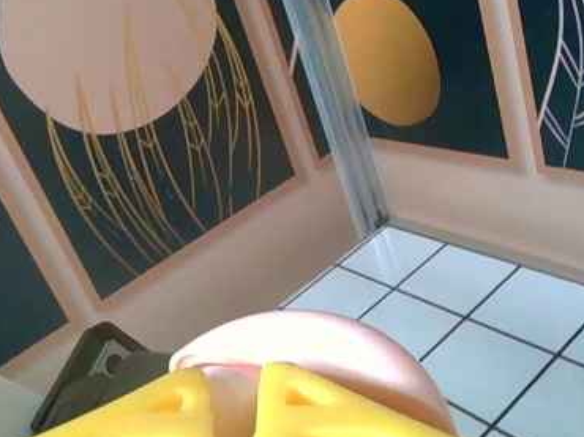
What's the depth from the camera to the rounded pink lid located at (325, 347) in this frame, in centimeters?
roughly 9.8 centimeters

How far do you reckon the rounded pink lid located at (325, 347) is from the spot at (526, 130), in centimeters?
roughly 63.0 centimeters

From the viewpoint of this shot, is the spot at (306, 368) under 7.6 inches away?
yep

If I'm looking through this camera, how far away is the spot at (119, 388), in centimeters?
roughly 15.1 centimeters

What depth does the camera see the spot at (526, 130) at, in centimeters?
roughly 67.1 centimeters

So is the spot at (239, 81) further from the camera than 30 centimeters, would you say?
yep

